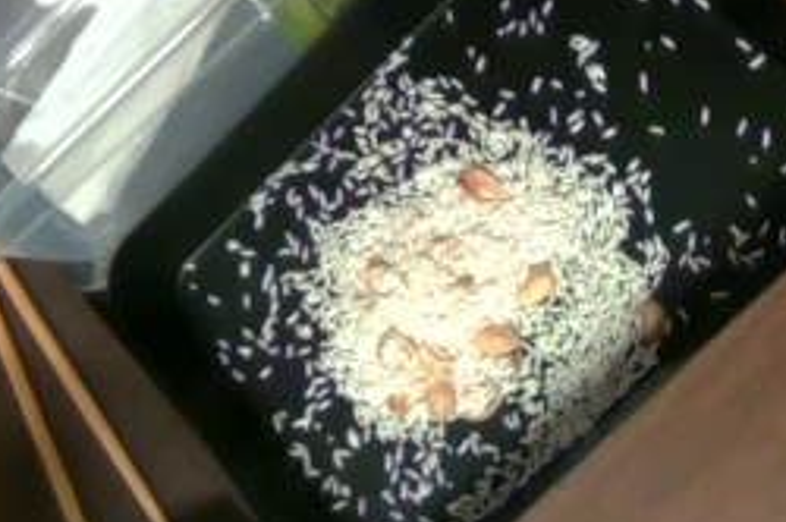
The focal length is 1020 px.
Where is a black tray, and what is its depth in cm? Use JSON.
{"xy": [759, 121], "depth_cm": 38.2}
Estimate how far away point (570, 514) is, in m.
0.381
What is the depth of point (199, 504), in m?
0.431
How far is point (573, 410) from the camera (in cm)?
38.6
